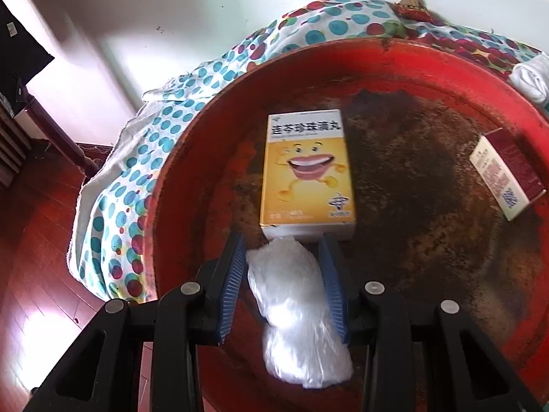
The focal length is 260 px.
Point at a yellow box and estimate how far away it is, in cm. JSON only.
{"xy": [306, 194], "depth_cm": 14.2}
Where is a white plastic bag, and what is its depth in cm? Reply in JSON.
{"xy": [304, 352], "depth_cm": 8.6}
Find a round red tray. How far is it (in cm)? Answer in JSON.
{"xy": [433, 234], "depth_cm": 14.4}
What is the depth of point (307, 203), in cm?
13.8
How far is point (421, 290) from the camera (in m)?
0.126
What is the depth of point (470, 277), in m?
0.122
